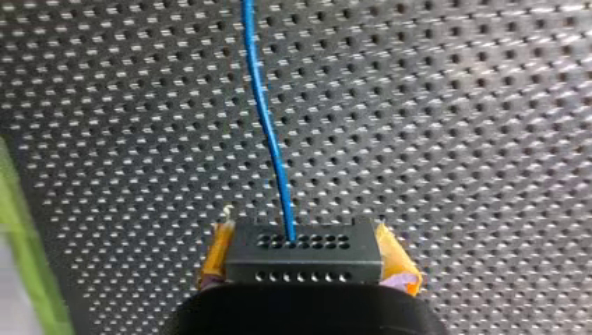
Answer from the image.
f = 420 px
Need depth of the spot at <511, 217> from the camera. Report lengths in centimetres. Return JSON.
Answer: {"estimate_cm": 37.6}
Check whether the distance from the camera to the connector at <303, 258> is below 7 centimeters. Return JSON.
Answer: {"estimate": false}
In terms of distance to the camera, which is greater: the spot at <182, 34> or the spot at <222, 197>? Return JSON.
Answer: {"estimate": "spot at <222, 197>"}
